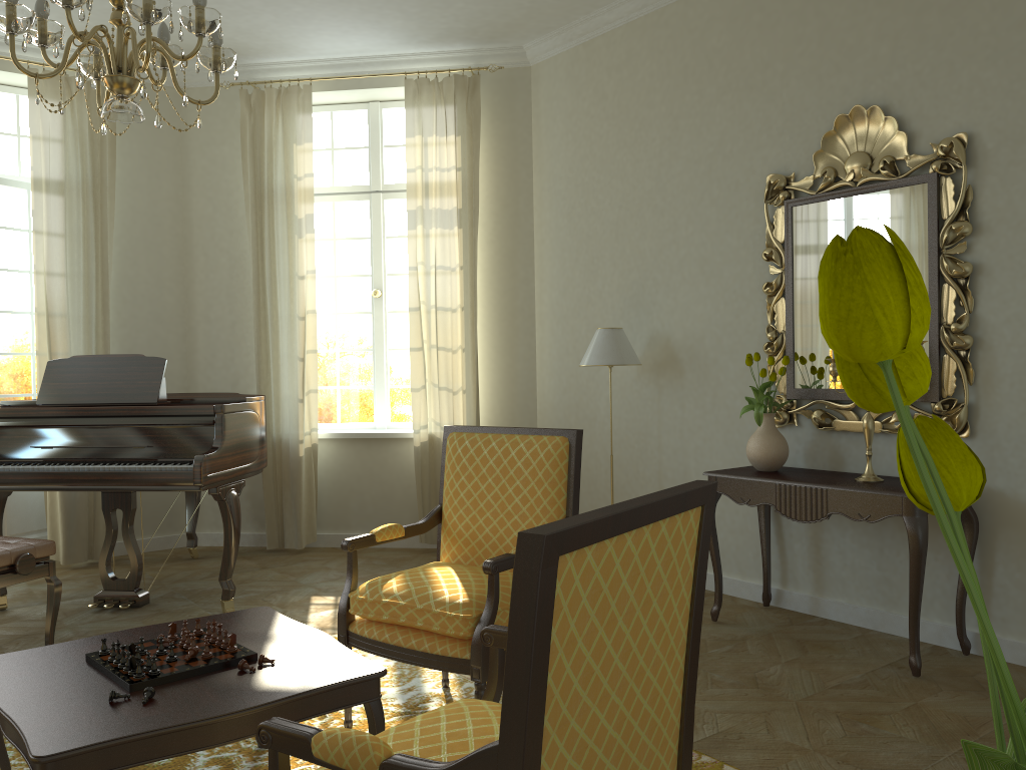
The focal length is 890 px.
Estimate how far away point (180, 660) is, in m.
2.567
